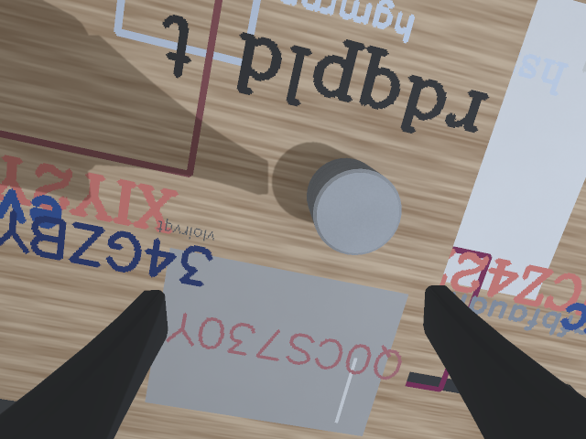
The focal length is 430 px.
1. How far is the spot at (413, 419) from where the picture was taken?
Roughly 260 millimetres from the viewpoint.
2. Using depth, how far is the spot at (195, 24) from the cylinder at (352, 207)?
Estimated: 111 millimetres.
3. Pick the farther one: the spot at (198, 227) or the cylinder at (352, 207).
It would be the spot at (198, 227).
4. 88 millimetres: is the spot at (199, 184) farther than that from the camera? Return a boolean.
True
5. Depth-wise, the spot at (201, 390) or the spot at (222, 68): which comes first?
Closer: the spot at (222, 68)
6. Tell me how far into the scene the spot at (177, 109) sits, measured from the camera.
205 millimetres from the camera.
7. please estimate depth for the spot at (195, 24)
I'd estimate 195 millimetres.
